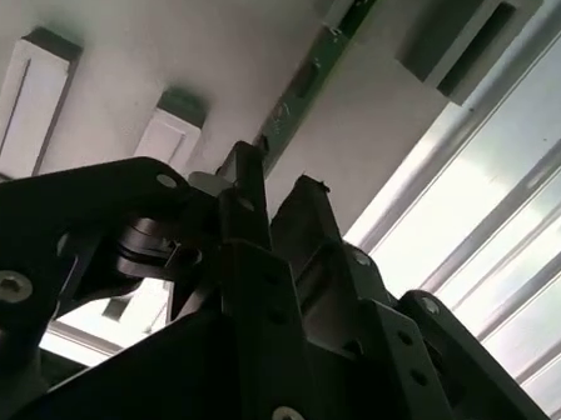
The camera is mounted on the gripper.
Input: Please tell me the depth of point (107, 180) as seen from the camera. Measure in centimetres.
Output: around 10.2 cm
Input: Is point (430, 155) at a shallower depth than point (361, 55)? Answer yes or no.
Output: no
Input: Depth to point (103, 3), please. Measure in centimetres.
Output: around 15.5 cm
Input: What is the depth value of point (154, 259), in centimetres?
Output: around 10.8 cm
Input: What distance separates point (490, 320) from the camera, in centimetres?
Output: around 24.5 cm
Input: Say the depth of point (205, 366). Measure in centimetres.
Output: around 7.6 cm
